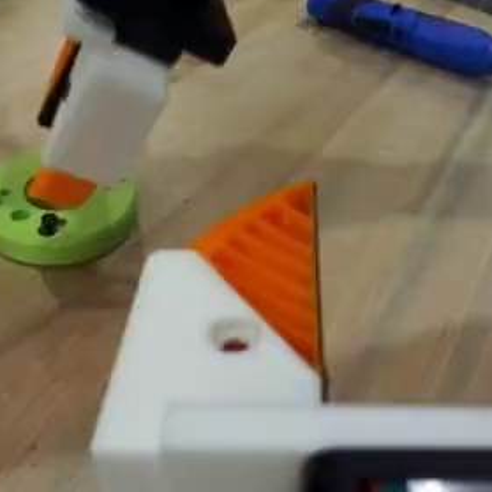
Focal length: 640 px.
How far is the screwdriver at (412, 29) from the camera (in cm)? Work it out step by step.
True size ≈ 4.4 cm
Edge pixels: (404, 55), (418, 11)
Size in pixels = √((418 − 404)² + (55 − 11)²) = 46 px
Depth = focal length × true size / size in pixels = 640 × 4.4 / 46 = 61.2 cm
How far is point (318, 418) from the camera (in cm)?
11.4
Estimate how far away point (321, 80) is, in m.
0.576
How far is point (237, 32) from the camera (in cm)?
61.9
